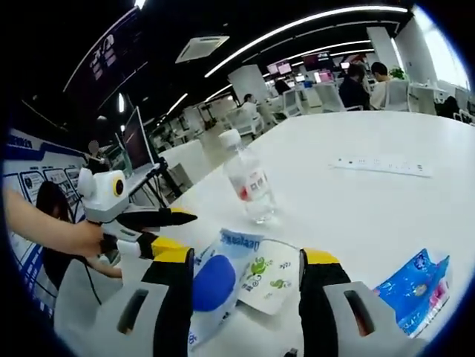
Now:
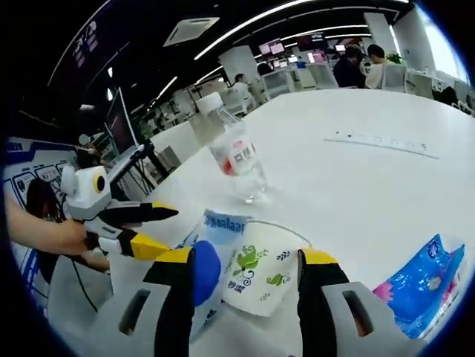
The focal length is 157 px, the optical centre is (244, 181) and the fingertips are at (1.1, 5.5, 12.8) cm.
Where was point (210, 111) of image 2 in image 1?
[230, 145]
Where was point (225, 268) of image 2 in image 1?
[240, 277]
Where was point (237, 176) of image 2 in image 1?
[250, 201]
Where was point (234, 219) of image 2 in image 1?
[248, 237]
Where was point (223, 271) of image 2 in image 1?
[237, 281]
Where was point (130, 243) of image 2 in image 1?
[151, 246]
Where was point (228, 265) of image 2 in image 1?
[242, 275]
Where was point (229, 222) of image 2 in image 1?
[244, 240]
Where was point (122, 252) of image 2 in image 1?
[140, 255]
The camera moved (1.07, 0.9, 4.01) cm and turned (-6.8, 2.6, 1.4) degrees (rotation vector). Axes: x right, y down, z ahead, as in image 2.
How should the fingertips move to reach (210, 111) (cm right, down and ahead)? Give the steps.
Match in image 1: (230, 145)
Lens distortion: too large to triangulate
Depth ≈ 17.8 cm
Right of the camera ≈ -4.2 cm
Down from the camera ≈ -8.7 cm
From the fingertips = (right, down, depth) − fingertips = (-4.2, -8.7, 17.8) − (1.1, 5.5, 12.8) = (-5.3, -14.2, 5.0) cm
Between the fingers? no
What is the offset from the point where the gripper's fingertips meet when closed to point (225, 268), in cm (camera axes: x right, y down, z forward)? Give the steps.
Match in image 1: (240, 277)
Lens distortion: too large to triangulate
Depth ≈ 17.0 cm
Right of the camera ≈ -2.3 cm
Down from the camera ≈ 10.6 cm
From the fingertips = (right, down, depth) − fingertips = (-2.3, 10.6, 17.0) − (1.1, 5.5, 12.8) = (-3.4, 5.1, 4.2) cm
Between the fingers? no
